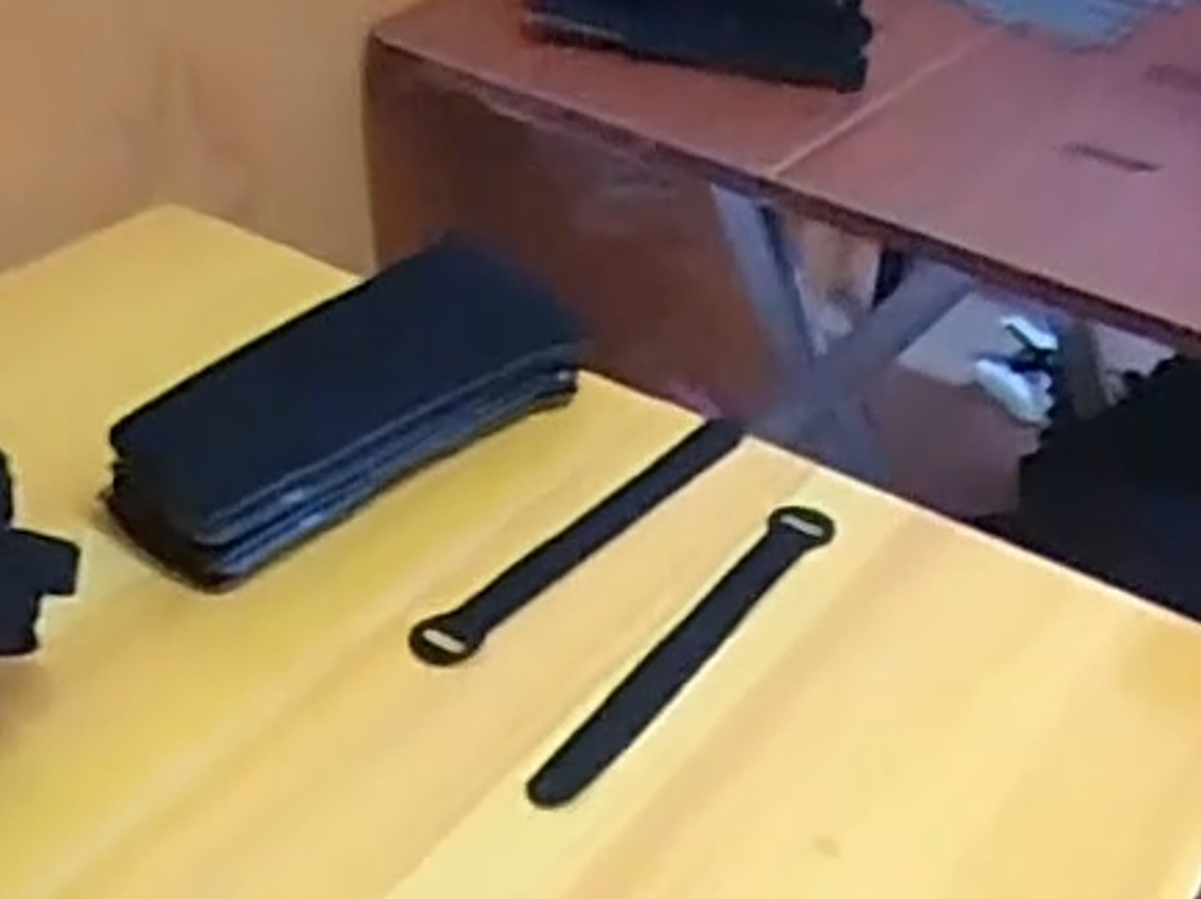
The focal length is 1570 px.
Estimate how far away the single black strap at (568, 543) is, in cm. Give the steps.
Edge pixels: (416, 659), (742, 431)
Actual size ≈ 16.0 cm
Apparent size = √((742 − 416)² + (659 − 431)²) = 398 px
Depth = focal length × actual size ÷ apparent size = 1570 × 16.0 ÷ 398 = 63.1 cm
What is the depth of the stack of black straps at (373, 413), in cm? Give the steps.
Edge pixels: (125, 538), (552, 295)
Actual size ≈ 20.0 cm
Apparent size = √((552 − 125)² + (538 − 295)²) = 491 px
Depth = focal length × actual size ÷ apparent size = 1570 × 20.0 ÷ 491 = 64.0 cm
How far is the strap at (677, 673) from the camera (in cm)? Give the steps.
Edge pixels: (821, 511), (532, 807)
Actual size ≈ 15.4 cm
Apparent size = √((821 − 532)² + (807 − 511)²) = 414 px
Depth = focal length × actual size ÷ apparent size = 1570 × 15.4 ÷ 414 = 58.4 cm
